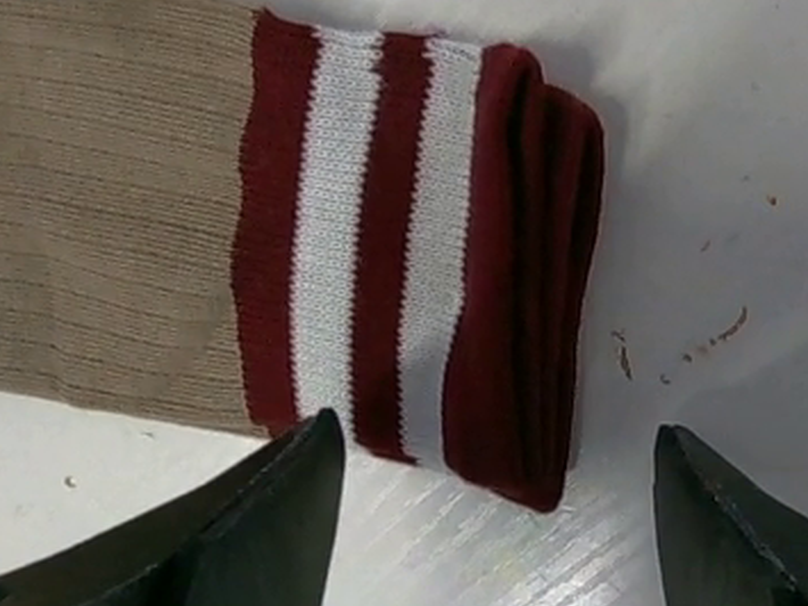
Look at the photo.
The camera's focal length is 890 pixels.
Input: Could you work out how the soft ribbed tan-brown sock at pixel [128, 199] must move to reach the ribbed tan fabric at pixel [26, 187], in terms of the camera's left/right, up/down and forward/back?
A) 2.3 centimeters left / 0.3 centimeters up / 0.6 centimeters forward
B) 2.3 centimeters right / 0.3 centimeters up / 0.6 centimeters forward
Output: A
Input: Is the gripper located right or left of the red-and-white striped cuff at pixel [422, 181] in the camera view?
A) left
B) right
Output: B
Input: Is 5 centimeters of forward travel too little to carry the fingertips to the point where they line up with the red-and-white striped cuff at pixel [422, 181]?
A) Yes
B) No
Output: B
